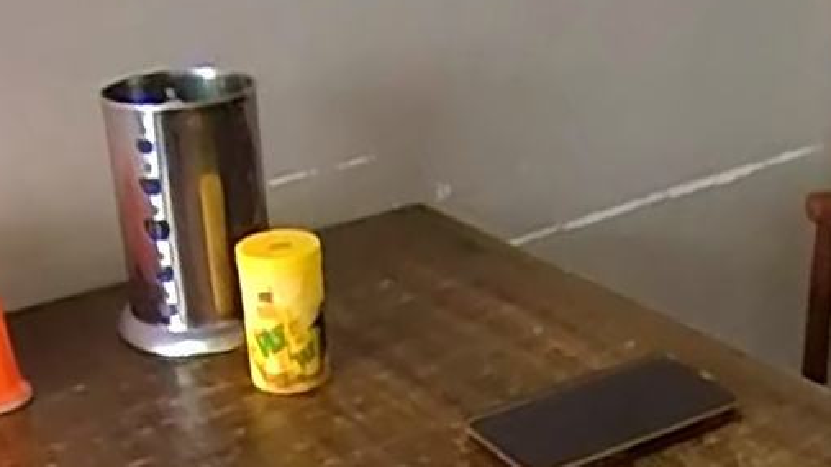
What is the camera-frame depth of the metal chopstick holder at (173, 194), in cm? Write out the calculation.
Edge pixels: (177, 69), (202, 356)
True span across the line of sight: about 17.6 cm
Span in pixels = sqrt((202 - 177)^2 + (356 - 69)^2) = 288 px
Focal length: about 1200 px
Depth = focal length * true span / span in pixels = 1200 * 17.6 / 288 = 73.3 cm
